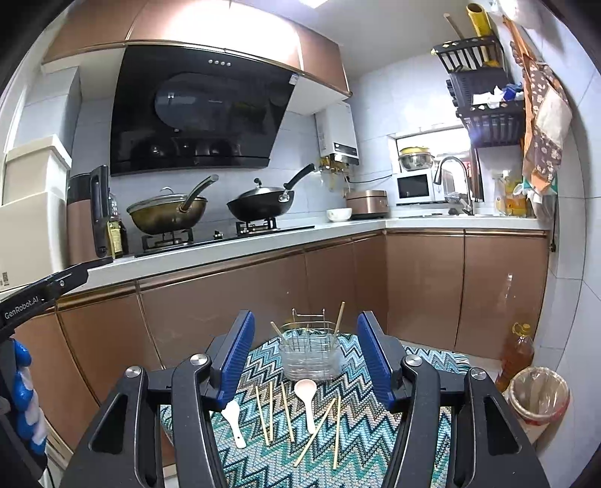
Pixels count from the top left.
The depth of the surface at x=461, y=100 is 78 centimeters.
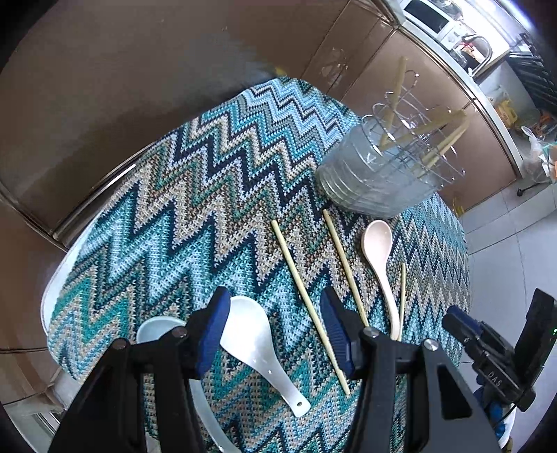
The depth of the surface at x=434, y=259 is 30 centimeters.
